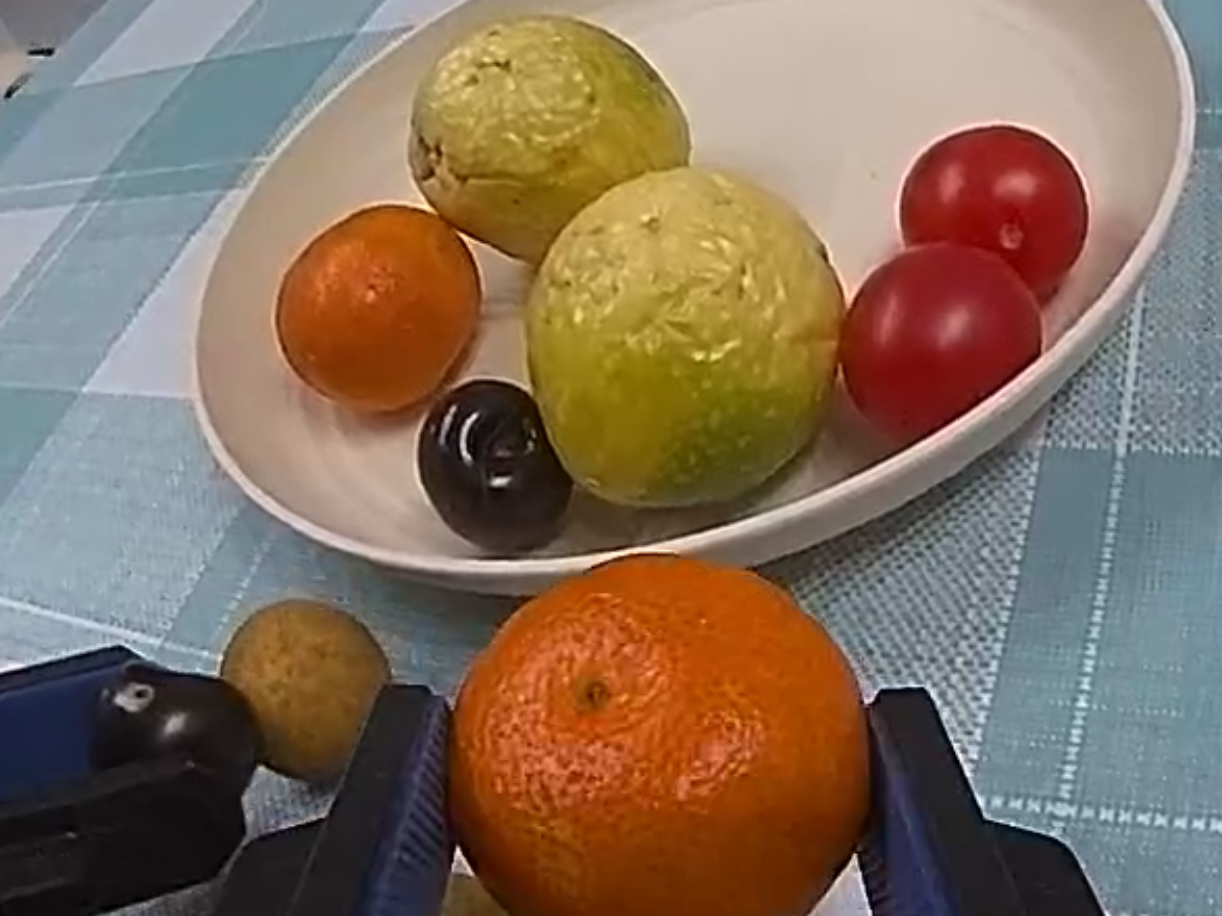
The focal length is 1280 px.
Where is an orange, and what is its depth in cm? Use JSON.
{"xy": [654, 729], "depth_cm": 10.4}
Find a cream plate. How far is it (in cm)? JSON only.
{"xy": [827, 34], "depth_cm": 27.9}
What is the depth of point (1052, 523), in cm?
18.2
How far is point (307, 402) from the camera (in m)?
0.24
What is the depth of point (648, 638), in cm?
11.0
